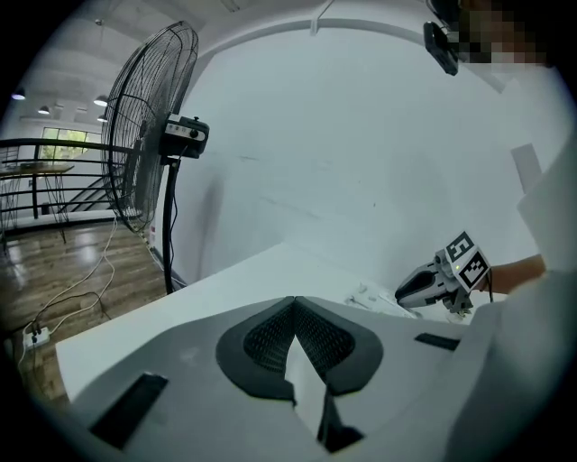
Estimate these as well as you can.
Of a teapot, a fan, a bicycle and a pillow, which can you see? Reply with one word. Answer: Fan
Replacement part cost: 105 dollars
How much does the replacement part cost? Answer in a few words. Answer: 105 dollars
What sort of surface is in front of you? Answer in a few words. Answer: A plain white tabletop
Which is at a greater distance from the camera, the point at (x=171, y=207) or the point @ (x=374, y=299)? Answer: the point at (x=171, y=207)
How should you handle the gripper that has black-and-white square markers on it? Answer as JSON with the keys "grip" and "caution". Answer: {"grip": "hold it gently by its body", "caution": "avoid covering or scratching the markers"}
